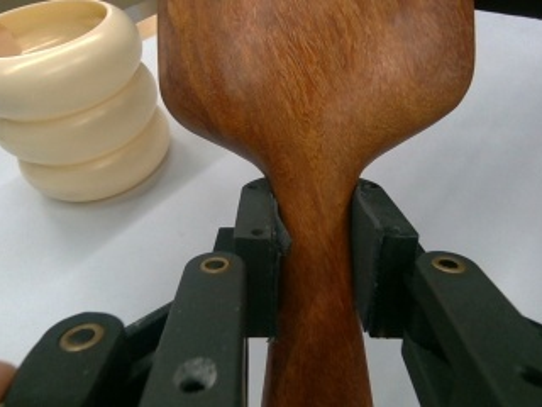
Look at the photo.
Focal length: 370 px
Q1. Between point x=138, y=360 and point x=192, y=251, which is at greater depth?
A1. point x=192, y=251

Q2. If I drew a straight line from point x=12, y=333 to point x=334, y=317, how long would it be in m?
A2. 0.190 m

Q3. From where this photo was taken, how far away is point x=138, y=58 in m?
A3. 0.221 m

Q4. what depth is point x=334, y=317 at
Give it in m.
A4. 0.080 m

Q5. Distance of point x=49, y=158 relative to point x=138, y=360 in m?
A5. 0.193 m

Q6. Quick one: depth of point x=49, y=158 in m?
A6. 0.217 m

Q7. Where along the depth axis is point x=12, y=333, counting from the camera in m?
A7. 0.190 m

